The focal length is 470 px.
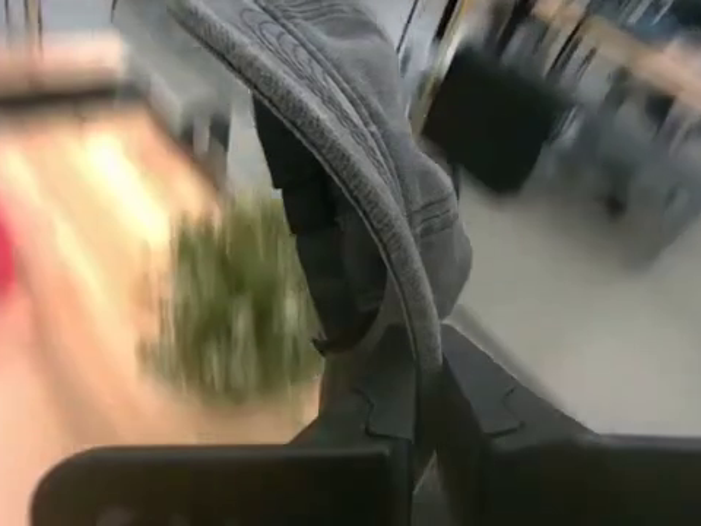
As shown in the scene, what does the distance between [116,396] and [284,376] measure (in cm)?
20.4

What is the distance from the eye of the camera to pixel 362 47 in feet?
0.330

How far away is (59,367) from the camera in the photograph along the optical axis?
1.444 ft

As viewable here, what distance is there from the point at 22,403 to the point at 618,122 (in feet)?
9.139

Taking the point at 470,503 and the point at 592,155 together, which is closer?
the point at 470,503

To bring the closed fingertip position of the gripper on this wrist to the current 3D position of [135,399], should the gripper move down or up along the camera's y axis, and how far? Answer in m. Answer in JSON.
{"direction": "down", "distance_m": 0.105}

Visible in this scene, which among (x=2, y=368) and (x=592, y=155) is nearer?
(x=2, y=368)

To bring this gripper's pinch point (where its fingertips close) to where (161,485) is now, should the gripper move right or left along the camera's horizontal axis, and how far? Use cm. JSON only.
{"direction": "left", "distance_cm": 3.0}

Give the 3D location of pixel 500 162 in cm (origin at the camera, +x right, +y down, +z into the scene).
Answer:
(77.0, -51.2, 239.3)

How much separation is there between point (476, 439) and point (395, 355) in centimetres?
2.5

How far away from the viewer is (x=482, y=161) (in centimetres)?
244.9

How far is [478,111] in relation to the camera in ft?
7.755

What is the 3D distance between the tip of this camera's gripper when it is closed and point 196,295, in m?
0.245

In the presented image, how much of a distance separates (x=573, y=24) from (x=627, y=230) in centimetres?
120.6

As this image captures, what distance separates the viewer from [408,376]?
0.254 feet

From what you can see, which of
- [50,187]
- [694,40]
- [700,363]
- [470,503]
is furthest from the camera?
[694,40]

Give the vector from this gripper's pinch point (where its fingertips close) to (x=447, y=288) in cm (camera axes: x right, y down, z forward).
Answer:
(0.7, -1.3, 0.2)

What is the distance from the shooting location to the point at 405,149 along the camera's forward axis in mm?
100

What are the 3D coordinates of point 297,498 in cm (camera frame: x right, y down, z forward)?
(-0.4, 1.8, 3.6)

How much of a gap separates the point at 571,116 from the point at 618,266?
83.6 centimetres

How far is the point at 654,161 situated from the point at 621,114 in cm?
38.2

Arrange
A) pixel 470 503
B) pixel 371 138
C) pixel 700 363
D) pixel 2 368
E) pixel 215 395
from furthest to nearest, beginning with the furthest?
pixel 700 363
pixel 2 368
pixel 215 395
pixel 371 138
pixel 470 503

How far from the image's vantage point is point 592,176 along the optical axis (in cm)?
274.5

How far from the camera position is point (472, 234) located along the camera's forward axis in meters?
2.255

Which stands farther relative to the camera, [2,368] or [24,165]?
[24,165]

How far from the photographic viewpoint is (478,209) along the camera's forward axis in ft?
7.920

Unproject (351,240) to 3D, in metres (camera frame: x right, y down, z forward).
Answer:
(0.000, -0.005, 0.108)
